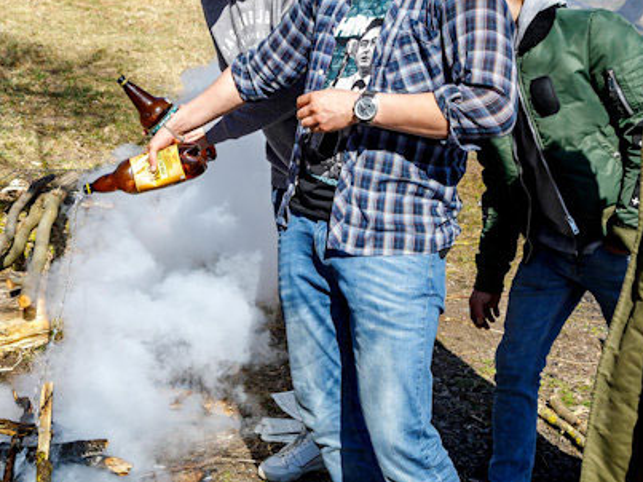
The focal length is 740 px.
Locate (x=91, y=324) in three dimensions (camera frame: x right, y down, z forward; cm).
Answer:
(-138, 50, 433)

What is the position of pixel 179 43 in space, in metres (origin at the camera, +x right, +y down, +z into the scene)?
(-2.39, -3.33, 12.00)

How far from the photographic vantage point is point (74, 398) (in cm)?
375

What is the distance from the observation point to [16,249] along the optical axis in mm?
4979

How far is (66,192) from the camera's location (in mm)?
5463

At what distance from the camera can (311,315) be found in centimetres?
226

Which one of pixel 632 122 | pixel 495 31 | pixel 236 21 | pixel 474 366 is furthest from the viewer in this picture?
pixel 474 366

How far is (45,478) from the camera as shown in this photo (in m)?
2.83

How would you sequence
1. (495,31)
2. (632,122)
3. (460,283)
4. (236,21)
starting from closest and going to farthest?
1. (495,31)
2. (632,122)
3. (236,21)
4. (460,283)

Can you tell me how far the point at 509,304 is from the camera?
2.75 meters

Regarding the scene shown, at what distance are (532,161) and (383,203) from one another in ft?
2.24

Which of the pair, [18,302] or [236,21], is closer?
[236,21]

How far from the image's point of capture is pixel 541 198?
246 cm

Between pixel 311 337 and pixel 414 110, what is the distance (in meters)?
0.81

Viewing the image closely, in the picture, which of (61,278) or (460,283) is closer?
(61,278)

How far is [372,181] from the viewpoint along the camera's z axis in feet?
6.48

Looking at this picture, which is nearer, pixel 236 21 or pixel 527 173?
pixel 527 173

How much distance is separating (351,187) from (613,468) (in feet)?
2.84

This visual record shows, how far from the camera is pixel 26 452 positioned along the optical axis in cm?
315

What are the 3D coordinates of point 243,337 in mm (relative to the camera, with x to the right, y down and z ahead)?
(-483, 571, 4494)

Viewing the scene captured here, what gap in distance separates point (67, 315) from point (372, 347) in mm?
2906

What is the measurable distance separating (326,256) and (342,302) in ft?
0.74

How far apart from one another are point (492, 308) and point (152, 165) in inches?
54.9
